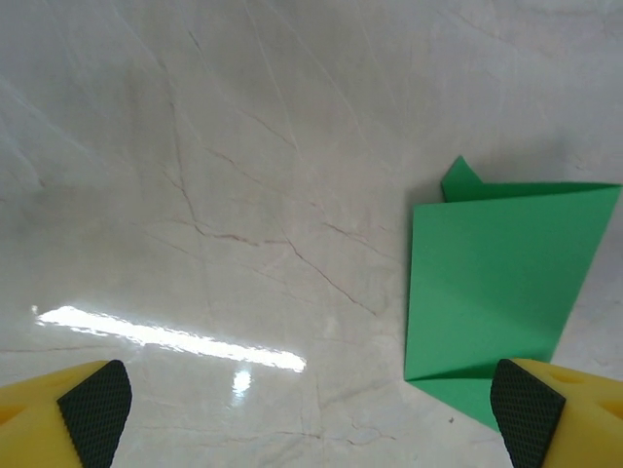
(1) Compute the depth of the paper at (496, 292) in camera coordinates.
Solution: about 20.3 centimetres
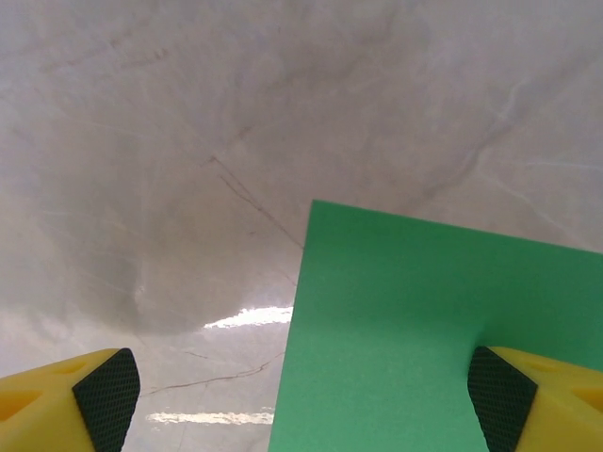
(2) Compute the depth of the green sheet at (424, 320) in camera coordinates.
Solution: about 9.2 centimetres
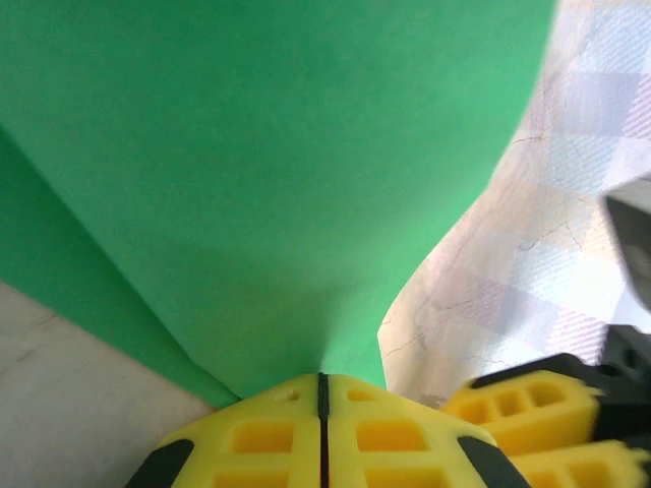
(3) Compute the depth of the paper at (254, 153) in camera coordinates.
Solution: about 6.6 centimetres
